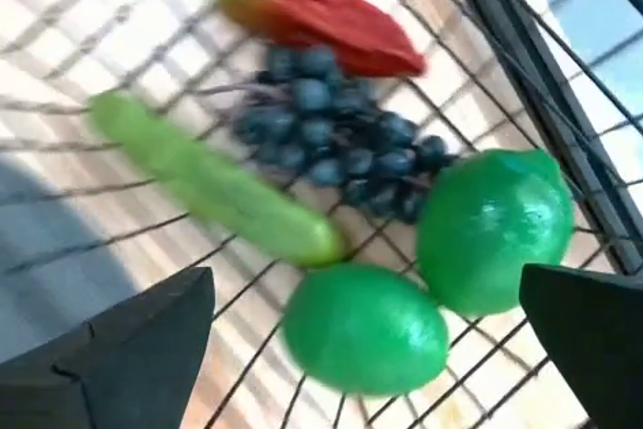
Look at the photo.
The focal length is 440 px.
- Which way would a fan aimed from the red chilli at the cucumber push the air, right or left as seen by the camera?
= left
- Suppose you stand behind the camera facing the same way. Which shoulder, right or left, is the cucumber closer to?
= left
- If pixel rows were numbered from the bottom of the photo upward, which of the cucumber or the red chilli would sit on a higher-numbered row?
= the red chilli
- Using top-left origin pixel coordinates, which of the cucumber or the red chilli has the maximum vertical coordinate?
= the cucumber
